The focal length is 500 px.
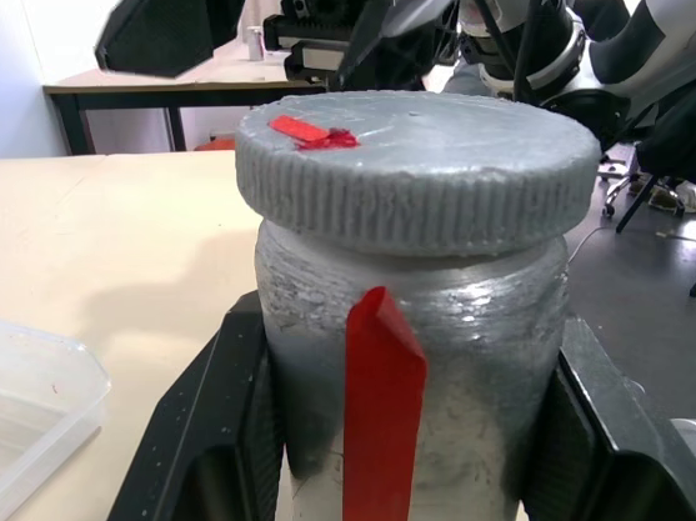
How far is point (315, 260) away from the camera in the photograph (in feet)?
0.202

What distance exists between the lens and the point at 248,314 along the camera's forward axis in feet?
0.258

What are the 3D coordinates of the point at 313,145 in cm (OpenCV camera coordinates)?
(-0.4, -1.4, 6.1)

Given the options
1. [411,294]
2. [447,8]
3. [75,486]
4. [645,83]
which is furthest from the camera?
[645,83]

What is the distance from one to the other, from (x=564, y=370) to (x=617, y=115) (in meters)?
0.337

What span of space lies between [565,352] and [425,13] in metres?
0.109

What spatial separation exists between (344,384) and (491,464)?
0.024 m

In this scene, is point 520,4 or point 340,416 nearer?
point 340,416

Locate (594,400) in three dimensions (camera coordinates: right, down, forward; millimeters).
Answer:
(32, 18, 62)

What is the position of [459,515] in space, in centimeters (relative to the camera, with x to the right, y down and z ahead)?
(1.6, 3.7, 7.0)

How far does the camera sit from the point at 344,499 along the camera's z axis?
0.067 meters

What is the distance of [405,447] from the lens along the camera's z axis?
61mm

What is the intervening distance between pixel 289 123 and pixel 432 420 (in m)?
0.044

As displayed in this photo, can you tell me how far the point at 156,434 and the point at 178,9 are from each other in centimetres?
13.8

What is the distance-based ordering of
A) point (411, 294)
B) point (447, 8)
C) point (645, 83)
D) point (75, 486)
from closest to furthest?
point (411, 294) < point (447, 8) < point (75, 486) < point (645, 83)

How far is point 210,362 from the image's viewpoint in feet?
0.230

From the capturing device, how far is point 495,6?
28.1cm

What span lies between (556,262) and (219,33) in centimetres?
16.4

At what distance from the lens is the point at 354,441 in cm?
6.2

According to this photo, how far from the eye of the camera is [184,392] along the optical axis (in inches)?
2.61

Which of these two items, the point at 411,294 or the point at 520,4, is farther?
the point at 520,4

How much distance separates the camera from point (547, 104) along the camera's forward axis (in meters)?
0.351

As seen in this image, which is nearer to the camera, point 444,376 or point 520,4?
point 444,376
